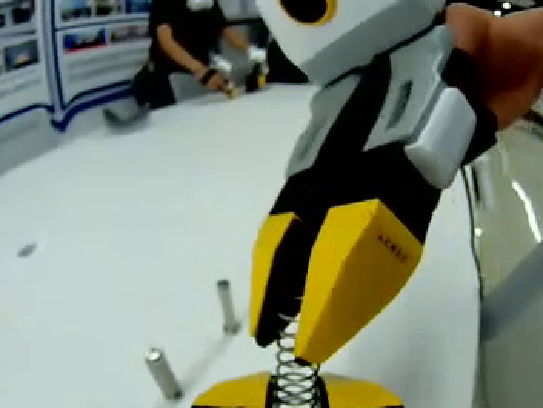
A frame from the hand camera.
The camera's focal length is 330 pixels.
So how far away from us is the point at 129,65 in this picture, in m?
Maybe 2.271 m.
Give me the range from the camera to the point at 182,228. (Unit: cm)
45.2 cm, roughly.
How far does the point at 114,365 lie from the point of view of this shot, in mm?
The camera is 247 mm from the point at 114,365.
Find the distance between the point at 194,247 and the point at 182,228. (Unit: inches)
Best guess: 2.0 in.
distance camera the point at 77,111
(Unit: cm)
The point at 77,111 sits about 198.7 cm away.
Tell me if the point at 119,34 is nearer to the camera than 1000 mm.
No.
